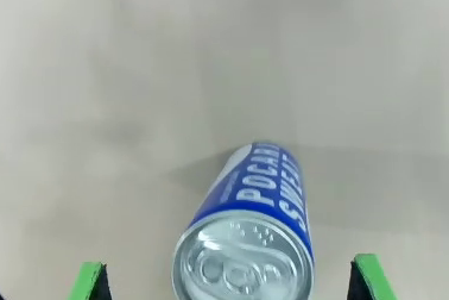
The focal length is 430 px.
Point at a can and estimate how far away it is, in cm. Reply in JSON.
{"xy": [244, 256], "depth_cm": 14.8}
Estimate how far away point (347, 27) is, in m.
0.248
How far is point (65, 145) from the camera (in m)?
0.287
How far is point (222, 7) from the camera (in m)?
0.255
